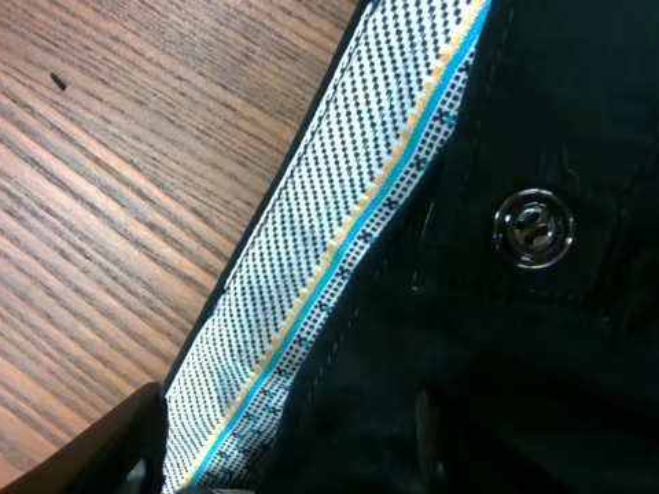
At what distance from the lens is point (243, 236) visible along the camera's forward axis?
10.6cm

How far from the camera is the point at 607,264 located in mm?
91

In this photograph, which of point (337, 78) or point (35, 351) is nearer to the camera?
point (337, 78)

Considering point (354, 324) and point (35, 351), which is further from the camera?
point (35, 351)

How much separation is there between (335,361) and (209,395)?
39 mm

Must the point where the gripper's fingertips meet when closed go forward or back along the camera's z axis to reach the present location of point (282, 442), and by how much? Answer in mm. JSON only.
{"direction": "forward", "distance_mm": 21}

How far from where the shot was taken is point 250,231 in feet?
0.35

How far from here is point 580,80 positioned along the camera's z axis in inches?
3.24

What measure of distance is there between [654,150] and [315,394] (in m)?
0.09

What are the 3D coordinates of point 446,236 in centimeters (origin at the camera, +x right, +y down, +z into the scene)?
(2.4, -0.2, 9.3)

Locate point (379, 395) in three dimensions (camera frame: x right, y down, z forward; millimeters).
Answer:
(12, 35, 106)

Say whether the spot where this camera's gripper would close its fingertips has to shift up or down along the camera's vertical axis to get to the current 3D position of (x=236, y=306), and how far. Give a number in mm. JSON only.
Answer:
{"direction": "up", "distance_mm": 19}

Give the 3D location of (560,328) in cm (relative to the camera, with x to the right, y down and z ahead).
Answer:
(4.7, 1.7, 9.5)

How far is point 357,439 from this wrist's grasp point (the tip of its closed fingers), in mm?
26

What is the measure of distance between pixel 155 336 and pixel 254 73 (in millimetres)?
75

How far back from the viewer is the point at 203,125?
9.9cm

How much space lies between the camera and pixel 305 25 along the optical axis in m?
0.09

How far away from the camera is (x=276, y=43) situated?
9.2 centimetres

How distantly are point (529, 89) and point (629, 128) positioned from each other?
0.062ft

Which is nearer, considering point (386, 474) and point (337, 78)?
point (337, 78)

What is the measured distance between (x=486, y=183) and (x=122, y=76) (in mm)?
82

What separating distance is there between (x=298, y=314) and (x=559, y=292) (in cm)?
5.6

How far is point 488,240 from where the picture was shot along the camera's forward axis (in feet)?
0.30

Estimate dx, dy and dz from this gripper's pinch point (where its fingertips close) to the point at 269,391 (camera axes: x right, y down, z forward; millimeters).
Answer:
(-7, 3, 19)

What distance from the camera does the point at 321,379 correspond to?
0.349 feet
